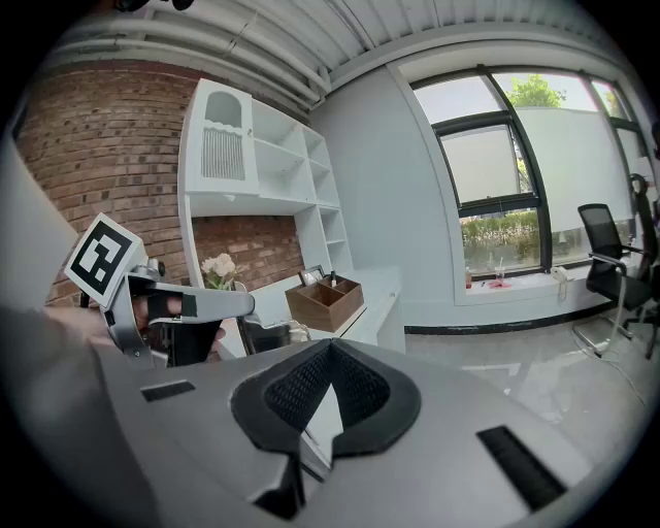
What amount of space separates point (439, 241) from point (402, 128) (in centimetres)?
105.1

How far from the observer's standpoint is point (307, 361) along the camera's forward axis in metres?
0.078

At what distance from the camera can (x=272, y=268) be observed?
1.004 m

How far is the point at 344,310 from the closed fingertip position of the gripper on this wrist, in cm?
34.0

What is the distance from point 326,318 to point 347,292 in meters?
0.177

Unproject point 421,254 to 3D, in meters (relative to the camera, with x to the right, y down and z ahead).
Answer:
(0.761, -0.072, 1.212)

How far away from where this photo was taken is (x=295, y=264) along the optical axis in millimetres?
1171

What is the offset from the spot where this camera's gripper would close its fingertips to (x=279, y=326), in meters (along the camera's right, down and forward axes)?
(-0.056, 0.025, 0.070)

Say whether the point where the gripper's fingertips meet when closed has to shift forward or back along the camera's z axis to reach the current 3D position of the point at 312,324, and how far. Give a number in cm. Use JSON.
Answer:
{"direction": "forward", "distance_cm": 31.2}

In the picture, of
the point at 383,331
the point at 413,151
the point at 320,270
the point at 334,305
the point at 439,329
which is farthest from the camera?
the point at 439,329

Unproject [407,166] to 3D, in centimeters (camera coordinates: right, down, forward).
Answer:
(64.6, -81.5, 111.7)

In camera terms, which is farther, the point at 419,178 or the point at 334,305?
the point at 419,178

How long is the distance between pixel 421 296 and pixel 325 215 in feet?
3.618

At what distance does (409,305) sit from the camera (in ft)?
4.387

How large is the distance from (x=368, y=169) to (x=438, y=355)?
1.723 metres

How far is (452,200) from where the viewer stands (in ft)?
3.275

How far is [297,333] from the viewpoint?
18.5 cm

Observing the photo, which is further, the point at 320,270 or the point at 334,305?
the point at 320,270

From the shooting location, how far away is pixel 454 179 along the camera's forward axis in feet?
3.750

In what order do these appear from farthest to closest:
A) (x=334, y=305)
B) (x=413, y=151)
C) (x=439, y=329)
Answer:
1. (x=439, y=329)
2. (x=413, y=151)
3. (x=334, y=305)

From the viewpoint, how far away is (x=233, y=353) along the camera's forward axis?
36.1 cm

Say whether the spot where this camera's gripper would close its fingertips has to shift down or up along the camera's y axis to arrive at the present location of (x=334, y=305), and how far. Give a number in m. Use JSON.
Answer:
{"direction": "down", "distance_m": 0.059}

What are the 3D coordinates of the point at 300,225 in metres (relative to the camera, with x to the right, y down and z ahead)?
(-0.219, -0.264, 1.067)

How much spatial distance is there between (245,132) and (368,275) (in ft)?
3.481

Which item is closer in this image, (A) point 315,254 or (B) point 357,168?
(A) point 315,254

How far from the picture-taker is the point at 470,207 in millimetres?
1103

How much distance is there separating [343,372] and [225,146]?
820mm
